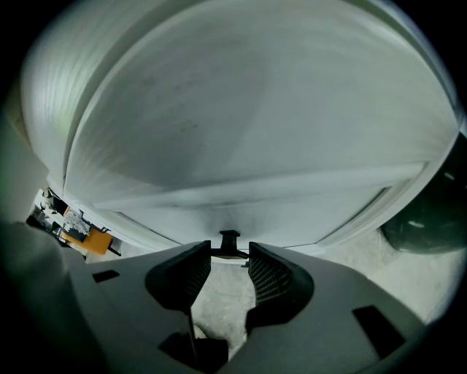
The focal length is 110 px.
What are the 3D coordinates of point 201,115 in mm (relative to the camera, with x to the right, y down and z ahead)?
(-15, -35, 47)

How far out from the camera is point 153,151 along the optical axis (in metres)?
0.064

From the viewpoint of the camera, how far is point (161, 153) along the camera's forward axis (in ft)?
0.219

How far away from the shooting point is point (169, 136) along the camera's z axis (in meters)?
0.056

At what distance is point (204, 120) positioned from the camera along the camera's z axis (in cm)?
4.9

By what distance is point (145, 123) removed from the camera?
4.7 cm

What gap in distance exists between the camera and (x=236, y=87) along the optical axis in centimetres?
3.6

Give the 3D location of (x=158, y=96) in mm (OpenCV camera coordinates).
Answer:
(-34, -42, 36)

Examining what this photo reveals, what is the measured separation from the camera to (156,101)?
3.7 centimetres

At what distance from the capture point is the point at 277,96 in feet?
0.133

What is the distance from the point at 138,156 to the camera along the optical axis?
66 millimetres

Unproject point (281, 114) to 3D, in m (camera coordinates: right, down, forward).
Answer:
(0.026, -0.039, 0.049)
